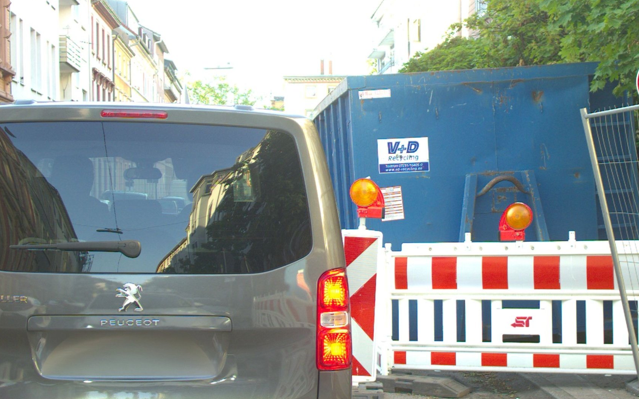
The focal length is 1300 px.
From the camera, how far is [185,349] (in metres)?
5.02

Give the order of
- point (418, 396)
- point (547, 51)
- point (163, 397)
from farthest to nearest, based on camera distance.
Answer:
point (547, 51) → point (418, 396) → point (163, 397)

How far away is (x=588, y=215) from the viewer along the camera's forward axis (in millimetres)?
11440

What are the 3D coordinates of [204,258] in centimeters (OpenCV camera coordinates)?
(-45, 23, 509)

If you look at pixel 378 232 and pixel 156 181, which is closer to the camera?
pixel 156 181

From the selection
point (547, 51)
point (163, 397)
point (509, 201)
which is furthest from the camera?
point (547, 51)

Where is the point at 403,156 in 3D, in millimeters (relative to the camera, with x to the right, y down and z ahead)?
(728, -372, 11313)

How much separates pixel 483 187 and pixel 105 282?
260 inches

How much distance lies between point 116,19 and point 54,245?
61.7 metres

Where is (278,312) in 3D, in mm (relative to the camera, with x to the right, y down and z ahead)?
(-158, 435, 5034)

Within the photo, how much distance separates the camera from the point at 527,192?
11301mm

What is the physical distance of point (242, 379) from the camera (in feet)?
16.6

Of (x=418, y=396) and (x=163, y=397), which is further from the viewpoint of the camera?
(x=418, y=396)

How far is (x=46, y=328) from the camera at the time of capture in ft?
16.2

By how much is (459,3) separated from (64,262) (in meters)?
56.5

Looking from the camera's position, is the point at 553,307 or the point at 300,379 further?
the point at 553,307

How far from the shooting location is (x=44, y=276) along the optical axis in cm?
492

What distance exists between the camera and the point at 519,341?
37.0ft

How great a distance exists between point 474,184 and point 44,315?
6.89 meters

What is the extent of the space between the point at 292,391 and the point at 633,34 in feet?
25.1

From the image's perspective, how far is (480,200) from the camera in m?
11.1

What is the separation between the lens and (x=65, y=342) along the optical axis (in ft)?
16.2

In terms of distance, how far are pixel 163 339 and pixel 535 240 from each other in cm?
689
